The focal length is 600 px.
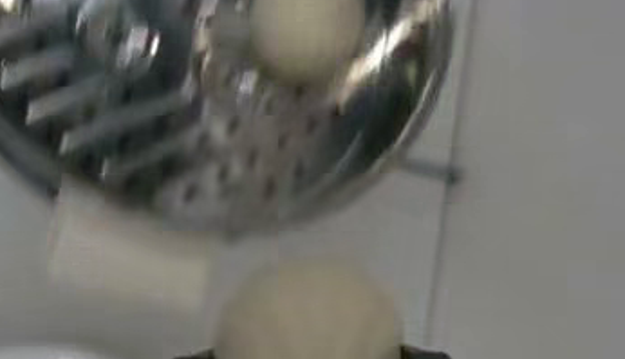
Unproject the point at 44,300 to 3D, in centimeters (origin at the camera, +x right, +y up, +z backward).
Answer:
(-21.0, -9.4, -44.9)

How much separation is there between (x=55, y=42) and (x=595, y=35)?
61.2 cm

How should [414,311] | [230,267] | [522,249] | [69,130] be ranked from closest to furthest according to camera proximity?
[69,130]
[230,267]
[414,311]
[522,249]

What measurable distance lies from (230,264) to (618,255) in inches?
18.15

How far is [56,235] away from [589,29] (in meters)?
0.649

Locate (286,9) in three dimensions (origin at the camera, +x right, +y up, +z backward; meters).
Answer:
(-0.016, 0.098, -0.355)

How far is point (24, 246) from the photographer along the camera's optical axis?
0.450m

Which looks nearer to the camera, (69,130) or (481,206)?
(69,130)

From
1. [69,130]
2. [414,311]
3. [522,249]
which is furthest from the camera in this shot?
[522,249]

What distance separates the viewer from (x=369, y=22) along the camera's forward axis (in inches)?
14.99

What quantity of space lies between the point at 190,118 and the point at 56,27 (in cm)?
9.0

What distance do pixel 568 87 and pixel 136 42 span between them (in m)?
0.518

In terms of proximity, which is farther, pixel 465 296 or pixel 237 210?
pixel 465 296

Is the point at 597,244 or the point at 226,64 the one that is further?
the point at 597,244

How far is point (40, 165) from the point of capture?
324mm

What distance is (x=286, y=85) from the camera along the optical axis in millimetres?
391

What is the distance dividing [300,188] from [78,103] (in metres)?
0.141

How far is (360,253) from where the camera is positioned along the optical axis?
1.866 feet

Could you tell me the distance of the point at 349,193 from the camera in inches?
12.71

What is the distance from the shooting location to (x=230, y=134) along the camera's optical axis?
0.374m

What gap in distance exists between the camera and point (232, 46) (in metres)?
0.380

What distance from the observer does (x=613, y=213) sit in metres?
0.700

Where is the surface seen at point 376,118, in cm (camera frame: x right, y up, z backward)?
(3.8, 3.7, -36.8)
